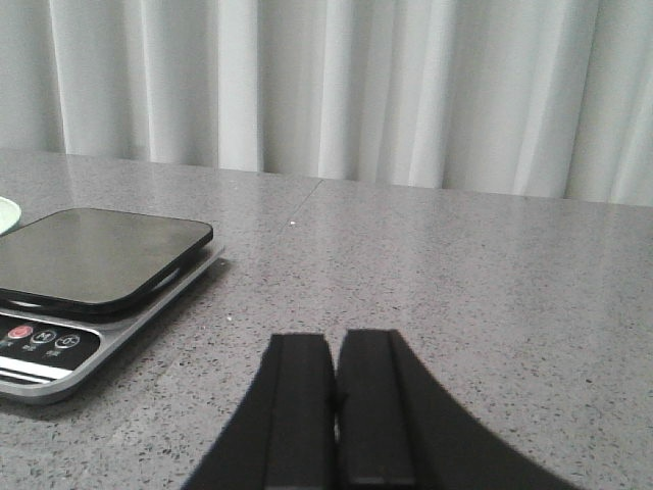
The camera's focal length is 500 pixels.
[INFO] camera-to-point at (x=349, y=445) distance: 78 mm
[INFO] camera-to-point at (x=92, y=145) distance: 787 mm
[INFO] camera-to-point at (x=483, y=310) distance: 369 mm
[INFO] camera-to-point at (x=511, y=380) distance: 292 mm
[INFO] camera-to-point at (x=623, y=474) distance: 230 mm
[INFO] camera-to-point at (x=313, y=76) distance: 695 mm
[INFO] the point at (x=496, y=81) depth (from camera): 655 mm
